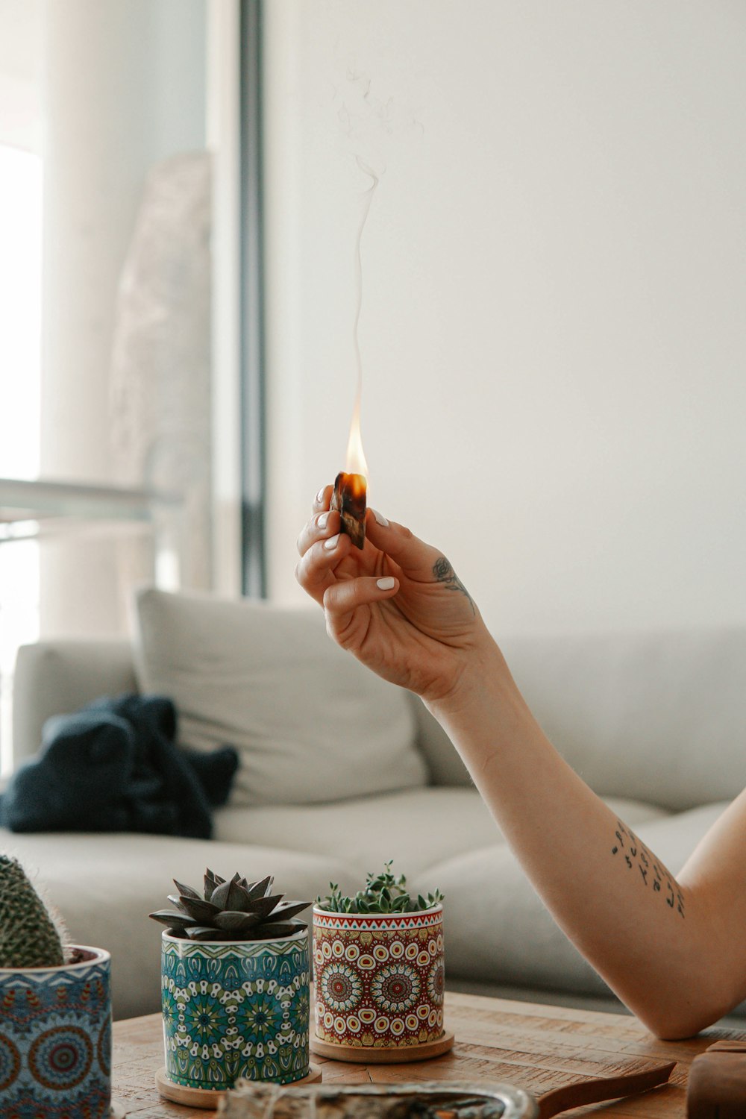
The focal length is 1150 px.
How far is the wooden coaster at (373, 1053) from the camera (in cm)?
70.0
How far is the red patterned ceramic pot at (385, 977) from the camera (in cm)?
71.1
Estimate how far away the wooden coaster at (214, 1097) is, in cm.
60.2
